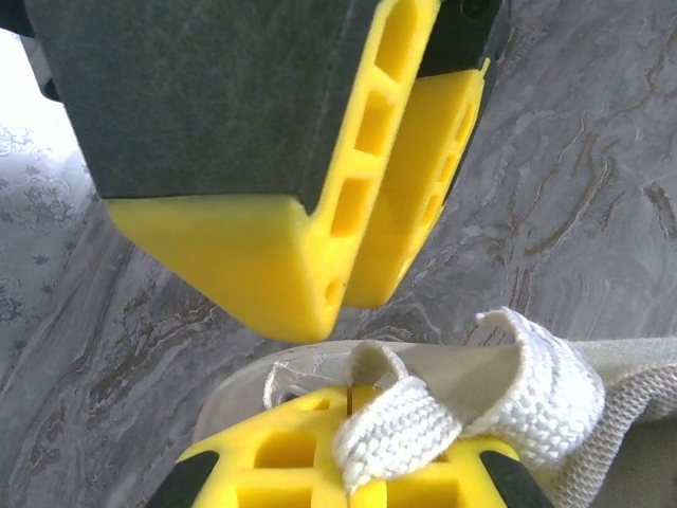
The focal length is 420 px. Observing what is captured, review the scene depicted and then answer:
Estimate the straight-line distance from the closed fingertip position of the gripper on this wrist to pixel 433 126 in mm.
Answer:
68

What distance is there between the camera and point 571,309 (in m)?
0.157

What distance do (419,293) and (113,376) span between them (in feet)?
0.822

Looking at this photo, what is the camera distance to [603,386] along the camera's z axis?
0.077 m

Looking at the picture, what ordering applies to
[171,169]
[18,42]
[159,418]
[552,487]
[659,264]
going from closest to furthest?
[171,169] < [552,487] < [659,264] < [159,418] < [18,42]

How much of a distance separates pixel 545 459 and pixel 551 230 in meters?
0.124

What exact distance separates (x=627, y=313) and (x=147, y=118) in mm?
162

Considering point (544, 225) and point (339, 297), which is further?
point (544, 225)

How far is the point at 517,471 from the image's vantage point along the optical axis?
58 mm

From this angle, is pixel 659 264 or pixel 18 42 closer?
pixel 659 264

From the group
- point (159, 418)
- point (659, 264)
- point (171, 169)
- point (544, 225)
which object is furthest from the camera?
point (159, 418)

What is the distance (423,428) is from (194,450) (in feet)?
0.122

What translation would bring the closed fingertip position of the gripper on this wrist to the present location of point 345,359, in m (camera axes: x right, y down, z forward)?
(-0.001, 0.003, 0.056)

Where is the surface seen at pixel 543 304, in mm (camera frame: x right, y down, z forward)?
(79, 20, 164)

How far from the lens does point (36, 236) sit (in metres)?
0.448

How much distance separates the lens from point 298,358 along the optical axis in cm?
16.1

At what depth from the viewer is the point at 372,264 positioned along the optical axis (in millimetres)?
106

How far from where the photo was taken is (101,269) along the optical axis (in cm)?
39.5

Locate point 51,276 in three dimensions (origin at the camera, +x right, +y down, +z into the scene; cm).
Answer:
(-32.7, 2.5, 46.0)

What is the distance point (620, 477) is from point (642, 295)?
88 millimetres

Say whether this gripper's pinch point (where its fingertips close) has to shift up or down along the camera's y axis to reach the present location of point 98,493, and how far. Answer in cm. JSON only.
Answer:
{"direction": "down", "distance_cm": 12.1}

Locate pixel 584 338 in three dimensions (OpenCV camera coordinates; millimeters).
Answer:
(88, 31, 151)

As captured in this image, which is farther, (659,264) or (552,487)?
(659,264)

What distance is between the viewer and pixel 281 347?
0.230 m

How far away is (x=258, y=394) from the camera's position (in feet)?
0.518

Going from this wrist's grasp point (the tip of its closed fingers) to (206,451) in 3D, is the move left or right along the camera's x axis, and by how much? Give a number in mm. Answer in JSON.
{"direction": "left", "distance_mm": 23}

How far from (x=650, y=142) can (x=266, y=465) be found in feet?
0.606
